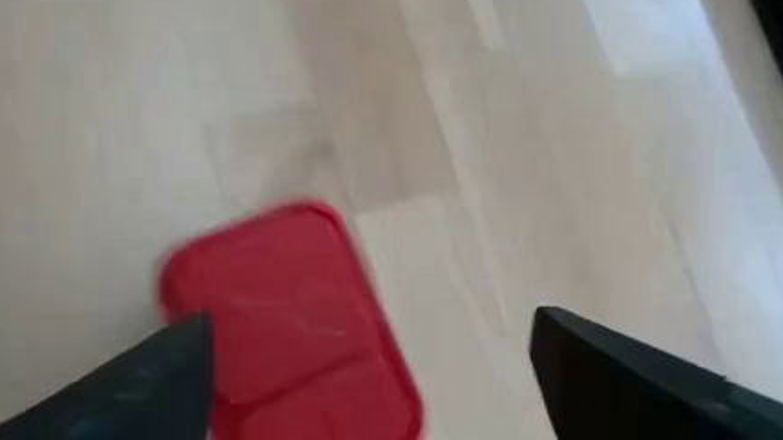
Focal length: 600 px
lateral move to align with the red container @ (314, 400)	left: 0.011 m
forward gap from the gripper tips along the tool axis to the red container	0.017 m
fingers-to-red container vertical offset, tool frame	down: 0.025 m
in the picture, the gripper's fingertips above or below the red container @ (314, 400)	above
